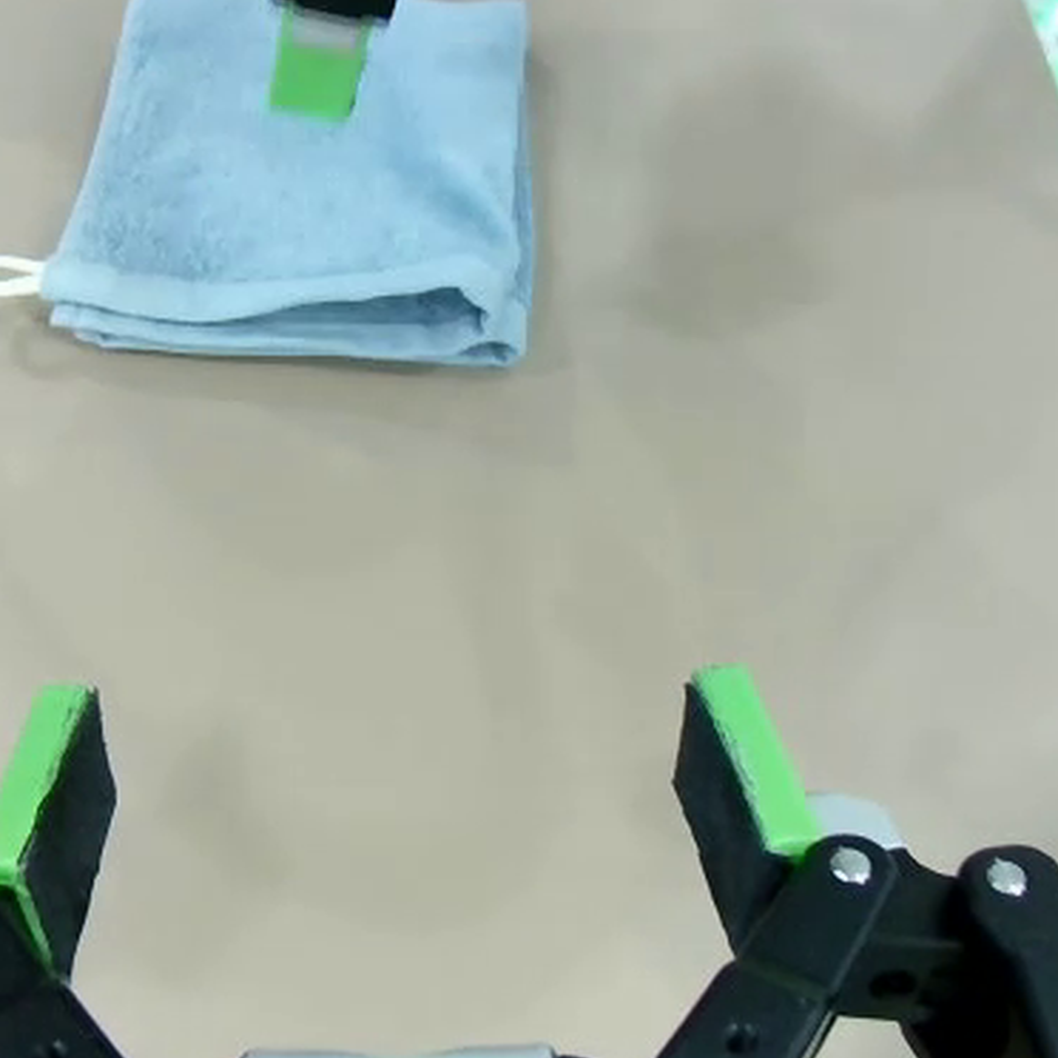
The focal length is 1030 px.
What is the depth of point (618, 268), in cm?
39.3
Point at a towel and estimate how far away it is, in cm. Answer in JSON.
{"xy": [288, 177], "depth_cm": 39.9}
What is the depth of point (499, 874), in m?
0.305
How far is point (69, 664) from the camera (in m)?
0.326
